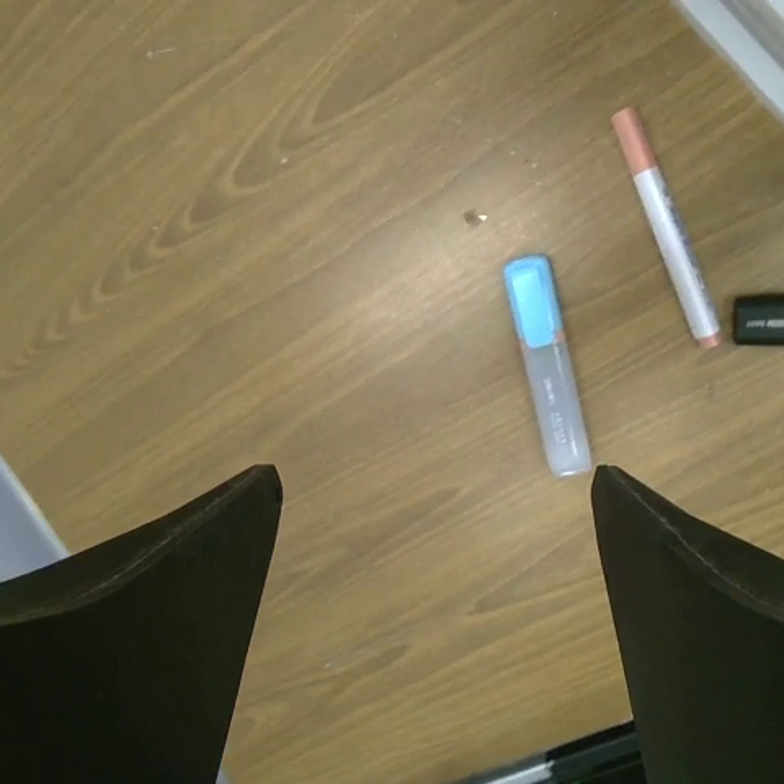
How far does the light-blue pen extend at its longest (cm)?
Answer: Lengthwise, the light-blue pen comes in at around 11.5 centimetres.
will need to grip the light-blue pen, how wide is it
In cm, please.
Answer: Width-wise, the light-blue pen comes in at 2.3 centimetres.
